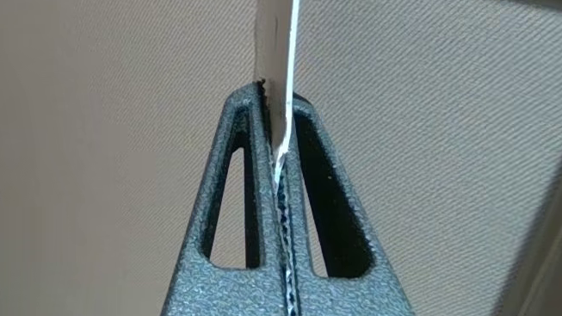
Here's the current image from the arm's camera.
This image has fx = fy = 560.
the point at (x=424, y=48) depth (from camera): 17.3cm
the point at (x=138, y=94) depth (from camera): 25.2cm
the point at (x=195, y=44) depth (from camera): 22.0cm
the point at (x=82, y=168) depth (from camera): 30.5cm
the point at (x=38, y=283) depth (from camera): 40.4cm
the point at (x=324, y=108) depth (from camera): 20.1cm
